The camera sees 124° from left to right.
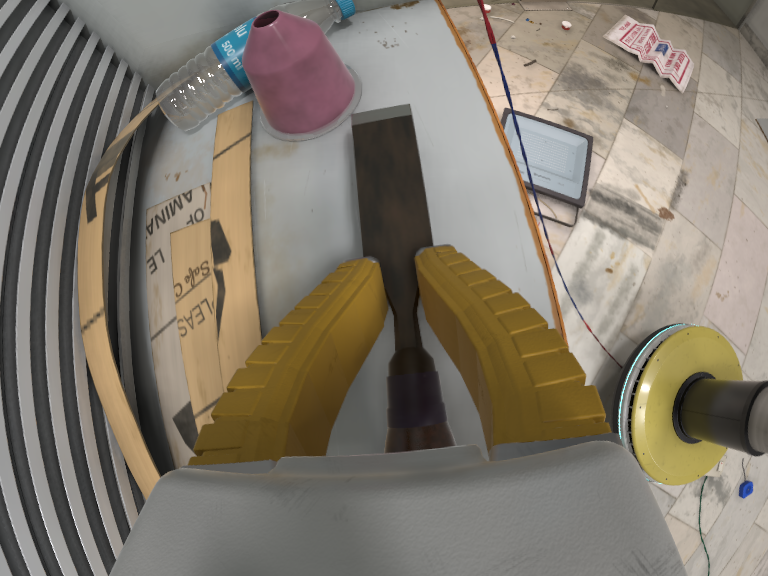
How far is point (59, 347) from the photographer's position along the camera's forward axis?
6.98 inches

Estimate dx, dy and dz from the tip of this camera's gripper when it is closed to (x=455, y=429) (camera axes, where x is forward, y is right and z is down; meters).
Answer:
(0.032, 0.035, 0.089)

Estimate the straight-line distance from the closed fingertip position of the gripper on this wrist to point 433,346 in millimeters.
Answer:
62

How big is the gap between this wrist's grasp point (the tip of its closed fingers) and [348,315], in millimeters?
49

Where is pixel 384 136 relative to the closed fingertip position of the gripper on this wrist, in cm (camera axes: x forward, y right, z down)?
(2.6, -0.8, -8.6)

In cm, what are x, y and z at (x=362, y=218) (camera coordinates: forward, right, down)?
(18.1, -1.1, -3.6)

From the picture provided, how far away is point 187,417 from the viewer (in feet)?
0.75

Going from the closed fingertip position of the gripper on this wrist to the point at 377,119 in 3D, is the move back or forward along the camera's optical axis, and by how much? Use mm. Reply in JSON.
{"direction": "forward", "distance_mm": 32}

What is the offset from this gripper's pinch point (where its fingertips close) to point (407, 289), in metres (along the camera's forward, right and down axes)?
(-0.002, 0.003, 0.004)

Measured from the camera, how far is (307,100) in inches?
8.78

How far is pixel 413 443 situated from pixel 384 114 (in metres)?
0.18

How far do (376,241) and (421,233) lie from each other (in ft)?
0.07

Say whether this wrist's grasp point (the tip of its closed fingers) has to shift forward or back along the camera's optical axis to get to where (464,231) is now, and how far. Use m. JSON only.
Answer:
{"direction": "forward", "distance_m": 0.054}

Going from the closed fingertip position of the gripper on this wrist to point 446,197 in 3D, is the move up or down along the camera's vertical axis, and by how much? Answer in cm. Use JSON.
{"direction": "up", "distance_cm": 5.7}

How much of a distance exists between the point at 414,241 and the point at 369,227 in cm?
2.5

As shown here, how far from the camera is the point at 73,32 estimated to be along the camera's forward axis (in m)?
0.17

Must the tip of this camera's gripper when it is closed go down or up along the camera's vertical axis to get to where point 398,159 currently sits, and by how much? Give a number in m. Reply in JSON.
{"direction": "up", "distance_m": 0.068}

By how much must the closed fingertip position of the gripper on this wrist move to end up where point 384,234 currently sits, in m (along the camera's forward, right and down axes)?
(0.009, -0.008, -0.024)

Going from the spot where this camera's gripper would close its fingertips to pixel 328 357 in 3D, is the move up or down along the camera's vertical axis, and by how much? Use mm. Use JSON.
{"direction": "down", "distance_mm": 25}

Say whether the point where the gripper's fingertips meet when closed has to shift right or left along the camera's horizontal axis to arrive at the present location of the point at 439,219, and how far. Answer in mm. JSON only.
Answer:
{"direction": "right", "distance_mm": 28}
